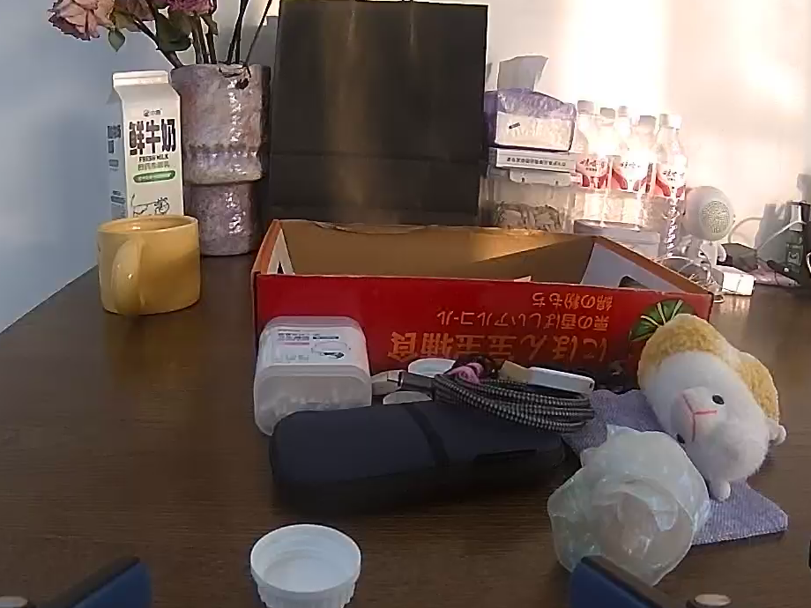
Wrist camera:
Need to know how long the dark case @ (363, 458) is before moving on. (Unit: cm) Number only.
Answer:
13.9
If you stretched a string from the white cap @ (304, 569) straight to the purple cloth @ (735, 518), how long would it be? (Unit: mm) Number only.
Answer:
208
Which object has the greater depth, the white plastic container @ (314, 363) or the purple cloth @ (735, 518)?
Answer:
white plastic container
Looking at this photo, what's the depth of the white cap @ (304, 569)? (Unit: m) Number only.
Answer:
0.234
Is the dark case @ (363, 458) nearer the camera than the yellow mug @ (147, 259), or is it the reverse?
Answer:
dark case
